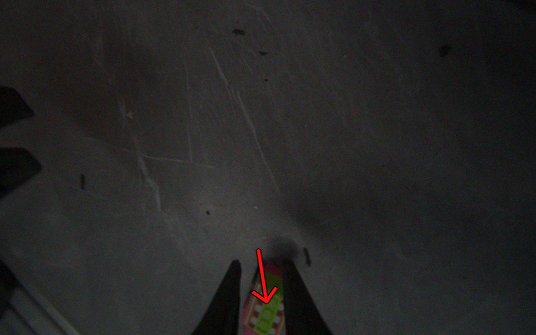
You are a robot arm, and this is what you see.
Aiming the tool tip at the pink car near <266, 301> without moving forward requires 4 mm right and 38 mm down.
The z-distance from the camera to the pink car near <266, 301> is 117 mm.
